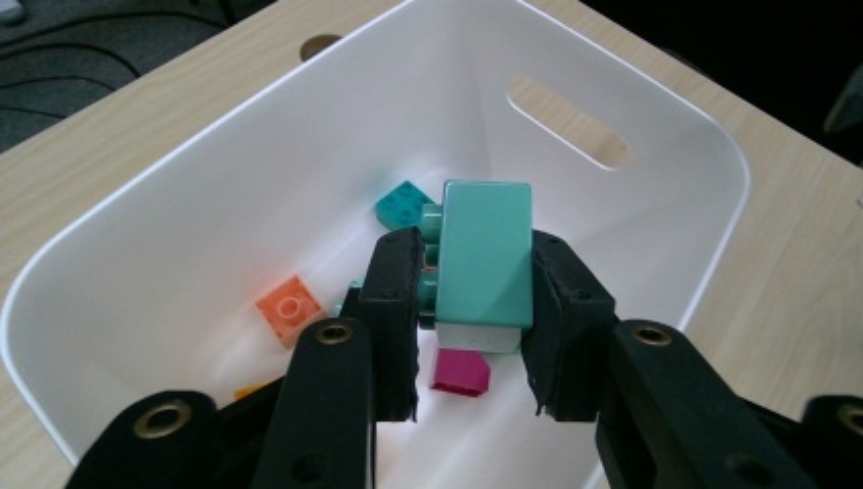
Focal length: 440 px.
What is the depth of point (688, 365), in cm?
6.1
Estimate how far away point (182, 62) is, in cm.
38.0
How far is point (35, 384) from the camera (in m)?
0.13
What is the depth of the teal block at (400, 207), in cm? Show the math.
Actual size ≈ 3.5 cm
Endpoints: (387, 225), (418, 187)
Size in pixels = √((418 − 387)² + (225 − 187)²) = 49 px
Depth = focal length × actual size ÷ size in pixels = 440 × 3.5 ÷ 49 = 31.4 cm
